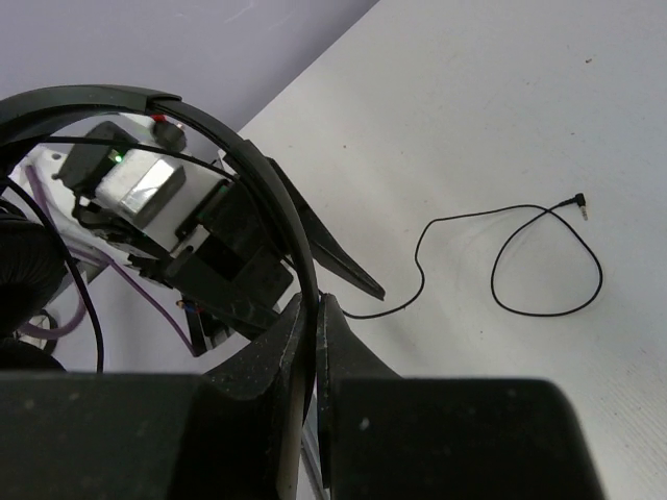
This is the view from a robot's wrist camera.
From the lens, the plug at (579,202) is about 16 inches away.
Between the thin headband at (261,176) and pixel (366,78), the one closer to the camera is the thin headband at (261,176).
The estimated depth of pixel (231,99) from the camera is 32 inches.
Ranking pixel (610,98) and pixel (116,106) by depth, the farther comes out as pixel (610,98).
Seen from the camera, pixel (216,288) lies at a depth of 10 inches.
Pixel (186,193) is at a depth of 10 inches.
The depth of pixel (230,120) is 33 inches.
